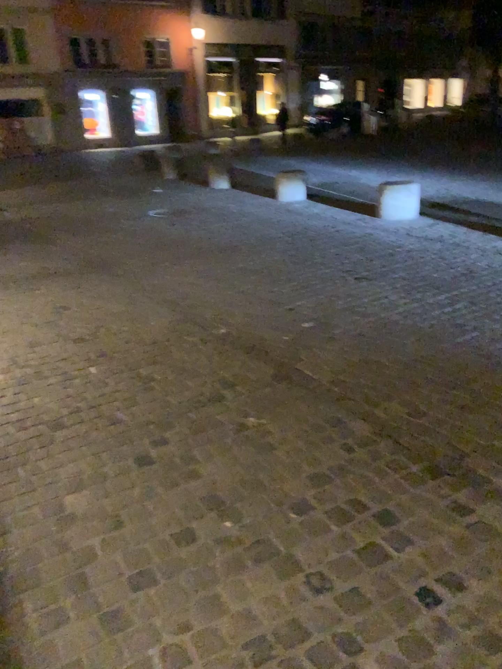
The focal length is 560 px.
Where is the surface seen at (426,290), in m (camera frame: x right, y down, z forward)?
(1.35, -0.28, 4.25)

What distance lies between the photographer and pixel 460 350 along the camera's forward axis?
3244 millimetres

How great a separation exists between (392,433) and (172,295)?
248cm

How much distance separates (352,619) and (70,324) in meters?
2.98

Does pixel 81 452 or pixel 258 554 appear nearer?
pixel 258 554

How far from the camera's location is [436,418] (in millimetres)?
2625

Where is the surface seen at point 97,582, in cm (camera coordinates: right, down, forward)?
(-49, 81, 177)

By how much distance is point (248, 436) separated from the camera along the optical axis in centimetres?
255

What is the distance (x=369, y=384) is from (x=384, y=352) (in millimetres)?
395

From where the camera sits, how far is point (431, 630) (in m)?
1.58

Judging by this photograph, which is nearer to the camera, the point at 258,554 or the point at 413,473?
the point at 258,554

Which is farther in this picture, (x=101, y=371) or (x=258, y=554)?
(x=101, y=371)

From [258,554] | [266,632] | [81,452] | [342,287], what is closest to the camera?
[266,632]

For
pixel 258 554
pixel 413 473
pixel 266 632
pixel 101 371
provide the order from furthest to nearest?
pixel 101 371 > pixel 413 473 > pixel 258 554 > pixel 266 632

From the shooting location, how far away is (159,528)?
6.56 feet

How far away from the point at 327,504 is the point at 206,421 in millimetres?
808

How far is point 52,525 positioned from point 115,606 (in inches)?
18.9

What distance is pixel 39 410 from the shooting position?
284 centimetres

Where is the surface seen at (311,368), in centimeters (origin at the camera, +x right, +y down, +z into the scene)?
(35, 24, 317)

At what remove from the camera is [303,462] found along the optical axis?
7.70ft

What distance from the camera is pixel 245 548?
1891 millimetres

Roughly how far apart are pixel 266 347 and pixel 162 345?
680mm

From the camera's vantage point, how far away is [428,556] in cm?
183
